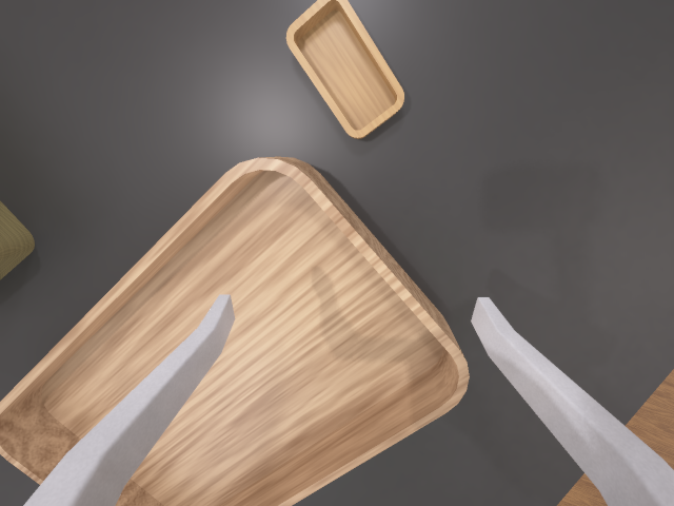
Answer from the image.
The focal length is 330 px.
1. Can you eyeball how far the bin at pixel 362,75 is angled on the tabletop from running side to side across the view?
54°
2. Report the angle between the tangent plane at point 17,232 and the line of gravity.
0°
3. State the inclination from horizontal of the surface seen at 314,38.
0°
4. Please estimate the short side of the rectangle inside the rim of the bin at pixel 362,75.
3 cm
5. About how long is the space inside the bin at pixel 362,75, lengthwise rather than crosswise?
6 cm
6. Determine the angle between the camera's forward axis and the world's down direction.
17°
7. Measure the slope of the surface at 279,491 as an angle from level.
90°
